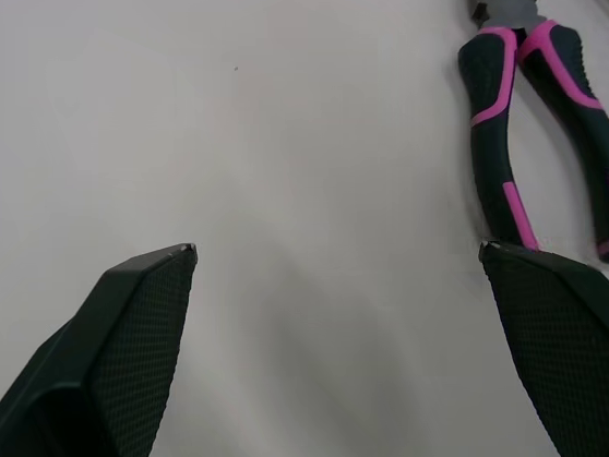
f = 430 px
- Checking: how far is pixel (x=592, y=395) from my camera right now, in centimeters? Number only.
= 6.4
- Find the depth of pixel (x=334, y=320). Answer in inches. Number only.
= 6.1
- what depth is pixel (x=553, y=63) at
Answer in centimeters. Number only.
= 16.8
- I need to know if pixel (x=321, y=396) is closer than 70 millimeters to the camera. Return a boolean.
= false
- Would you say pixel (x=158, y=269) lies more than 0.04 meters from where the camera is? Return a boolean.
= true
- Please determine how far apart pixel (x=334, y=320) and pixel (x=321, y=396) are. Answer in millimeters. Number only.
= 26
